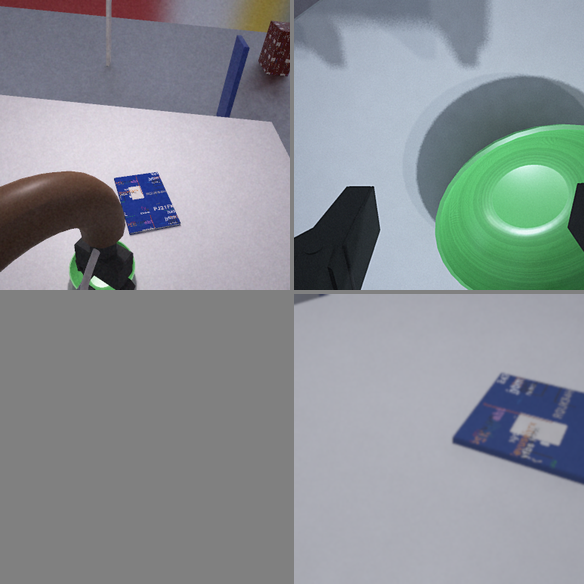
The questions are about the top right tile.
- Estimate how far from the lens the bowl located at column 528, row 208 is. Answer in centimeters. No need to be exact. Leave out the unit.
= 22
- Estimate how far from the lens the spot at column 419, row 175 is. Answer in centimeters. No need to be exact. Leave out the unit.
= 22
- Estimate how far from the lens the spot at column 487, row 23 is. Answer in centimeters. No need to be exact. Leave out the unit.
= 17
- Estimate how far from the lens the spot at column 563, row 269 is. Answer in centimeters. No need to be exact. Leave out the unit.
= 22
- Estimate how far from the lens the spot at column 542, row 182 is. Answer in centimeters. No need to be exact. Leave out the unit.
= 21
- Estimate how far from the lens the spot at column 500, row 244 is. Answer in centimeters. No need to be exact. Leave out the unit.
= 23
